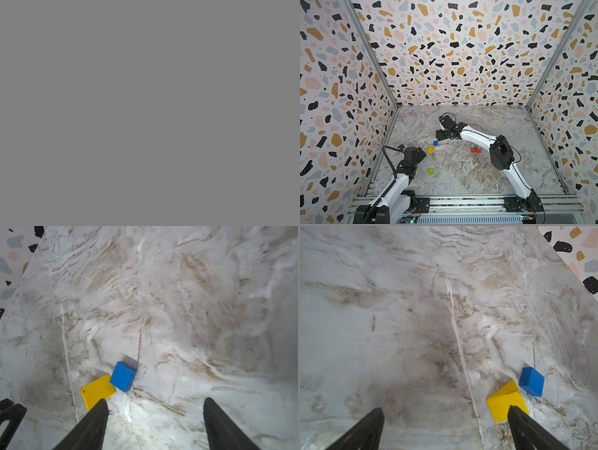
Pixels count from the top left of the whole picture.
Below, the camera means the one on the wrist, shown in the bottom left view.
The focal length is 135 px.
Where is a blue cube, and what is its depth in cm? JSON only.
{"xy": [123, 375], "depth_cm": 19.2}
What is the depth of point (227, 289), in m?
0.186
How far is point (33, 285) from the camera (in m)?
0.301
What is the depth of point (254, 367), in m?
0.163
